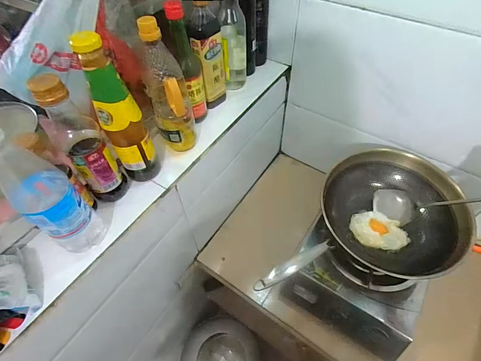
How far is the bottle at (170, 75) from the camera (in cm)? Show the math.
Opposite edges: (146, 15), (184, 151)
Physical size ≈ 26.2 cm
Size in the image = sqrt((184 - 146)^2 + (151 - 15)^2) = 141 px
Focal length ≈ 290 px
Distance from the camera = focal length * physical size / size in the image = 290 * 26.2 / 141 = 53.9 cm
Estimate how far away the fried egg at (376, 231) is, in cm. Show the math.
Opposite edges: (348, 225), (410, 240)
Physical size ≈ 15.5 cm
Size in the image = sqrt((410 - 348)^2 + (240 - 225)^2) = 64 px
Distance from the camera = focal length * physical size / size in the image = 290 * 15.5 / 64 = 70.2 cm
